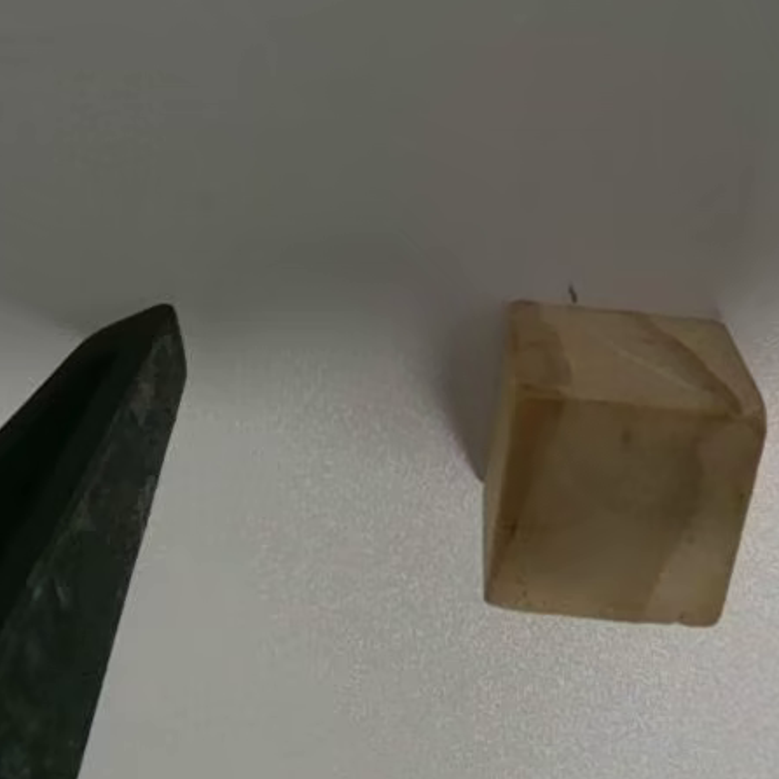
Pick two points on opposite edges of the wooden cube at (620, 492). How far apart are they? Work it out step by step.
True size ≈ 3.3 cm
Edges: (606, 619), (641, 315)
Size in the image = sqrt((641 - 606)^2 + (619 - 315)^2) = 306 px
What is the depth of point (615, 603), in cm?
11.7
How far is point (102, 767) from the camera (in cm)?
15.8
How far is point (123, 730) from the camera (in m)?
0.155
